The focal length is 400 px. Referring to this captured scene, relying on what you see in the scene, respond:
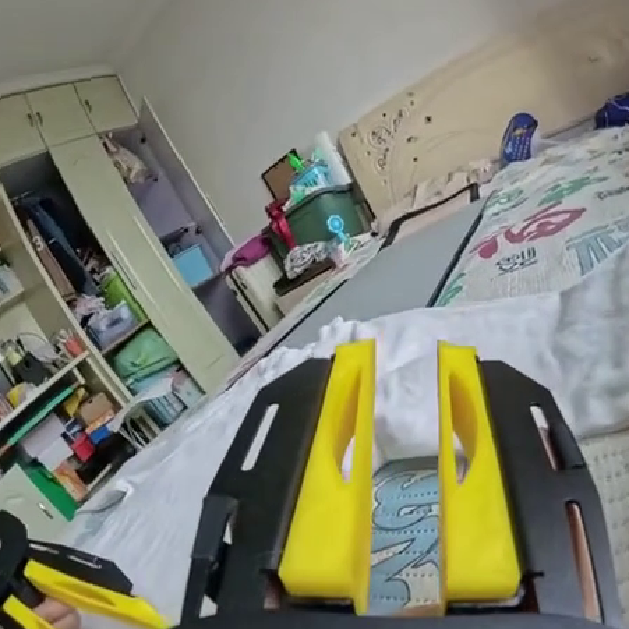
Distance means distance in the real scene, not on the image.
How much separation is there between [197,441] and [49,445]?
2910mm

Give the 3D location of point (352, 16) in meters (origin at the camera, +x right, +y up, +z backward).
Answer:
(0.164, 2.182, -2.485)

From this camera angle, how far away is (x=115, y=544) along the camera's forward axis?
0.532 metres

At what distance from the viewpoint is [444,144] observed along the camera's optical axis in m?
2.470

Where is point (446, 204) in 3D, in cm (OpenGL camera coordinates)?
(67.0, 58.8, -196.3)

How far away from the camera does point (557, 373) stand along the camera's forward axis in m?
0.293

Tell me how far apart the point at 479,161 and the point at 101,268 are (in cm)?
319.3

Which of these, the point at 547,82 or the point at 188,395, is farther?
the point at 188,395

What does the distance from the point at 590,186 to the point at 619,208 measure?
0.279 metres

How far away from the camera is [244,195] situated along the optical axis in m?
3.605

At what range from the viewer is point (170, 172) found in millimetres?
3924

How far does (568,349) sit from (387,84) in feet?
9.322

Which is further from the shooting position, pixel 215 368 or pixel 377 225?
pixel 215 368

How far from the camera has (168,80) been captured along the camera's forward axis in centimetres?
350.7

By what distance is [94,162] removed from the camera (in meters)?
3.407

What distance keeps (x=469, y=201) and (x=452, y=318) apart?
138.1 cm

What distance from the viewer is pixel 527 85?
2.036 metres

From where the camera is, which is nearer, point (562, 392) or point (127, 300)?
point (562, 392)

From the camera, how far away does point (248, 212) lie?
11.945 feet

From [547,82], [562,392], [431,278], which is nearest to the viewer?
[562,392]

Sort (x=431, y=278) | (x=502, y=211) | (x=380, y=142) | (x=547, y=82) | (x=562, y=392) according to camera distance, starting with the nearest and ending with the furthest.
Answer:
(x=562, y=392) → (x=431, y=278) → (x=502, y=211) → (x=547, y=82) → (x=380, y=142)

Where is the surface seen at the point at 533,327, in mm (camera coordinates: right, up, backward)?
(227, -9, -372)

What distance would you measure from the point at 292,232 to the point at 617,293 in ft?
9.100
